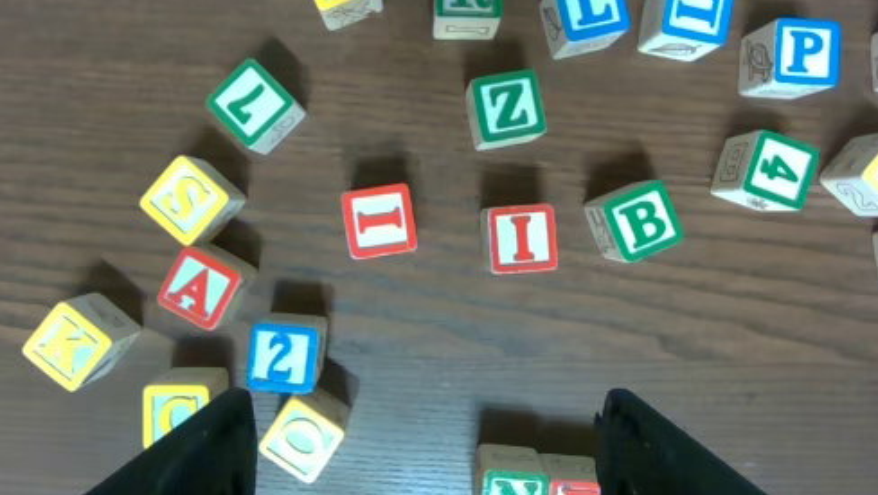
Scanning this photo from top to bottom, which of the red-bordered cube seen at (375, 207) or the block seen at (76, 348) do you reach last? -> the block
When the red-bordered cube seen at (375, 207) is pulled away from the block seen at (76, 348), which side of the red-bordered cube seen at (375, 207) goes last, left or right? -> left
If you widened the canvas to add room next to the red-bordered cube seen at (375, 207) on the side away from the block seen at (76, 348), which edge would you extend, right or left? -> right
